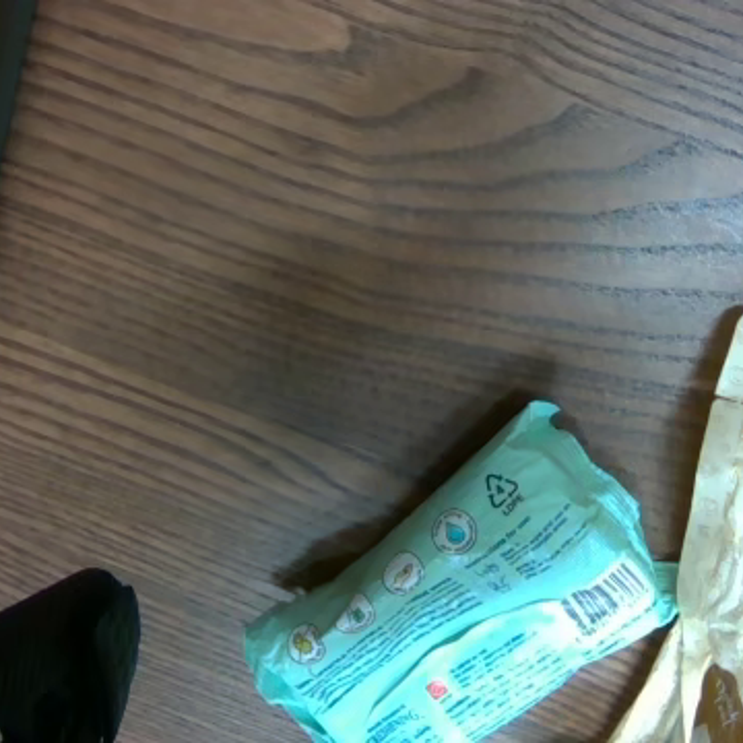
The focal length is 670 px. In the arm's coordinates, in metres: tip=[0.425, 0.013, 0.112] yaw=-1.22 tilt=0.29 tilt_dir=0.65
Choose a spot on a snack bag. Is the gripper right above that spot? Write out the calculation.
Snack bag: pixel (510, 585)
Spot straight below the gripper: (476, 414)
Offset right in the picture ≈ 0.012 m
Offset up in the picture ≈ -0.044 m
Picture right, in the arm's axes = (cos(yaw), sin(yaw)) = (cos(-1.22), sin(-1.22)) = (0.344, -0.939)
Picture up, in the arm's axes = (-sin(yaw), cos(yaw)) = (0.939, 0.344)
Move = offset right × picture right + offset up × picture up = 0.012 × (0.344, -0.939) + (-0.044) × (0.939, 0.344) = (-0.037, -0.026) m
Goal = tip + move = (0.425, 0.013) + (-0.037, -0.026) = (0.388, -0.013) m
Distance to move = √((-0.037)² + (-0.026)²) = 0.045 m
Lined up (within 0.02 m)? 0.045 ≥ 0.02, so no
